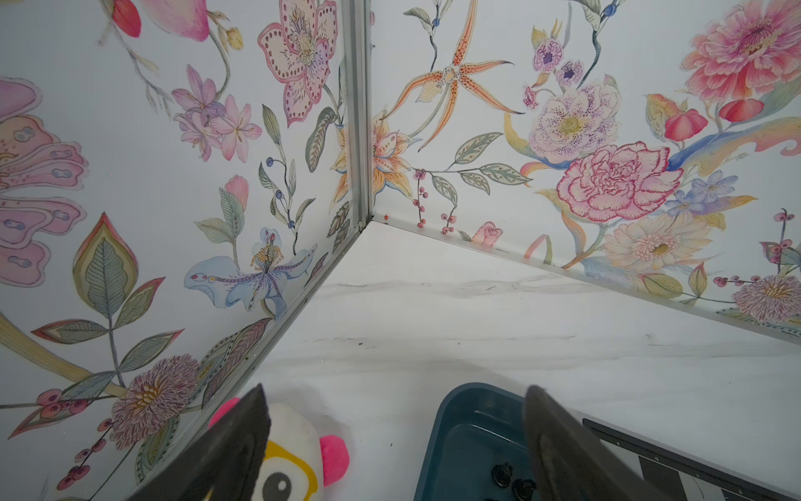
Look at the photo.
Query: Filling the blank in 'the black pawn at (502, 470) is to the ___ of the plush toy at (307, 461)', which word makes it true, right or left?
a) right
b) left
Result: a)
Query: If this photo is mirrored horizontally, which side of the black pawn at (502, 470) will the plush toy at (307, 461) be on, right or left?
a) right
b) left
Result: a)
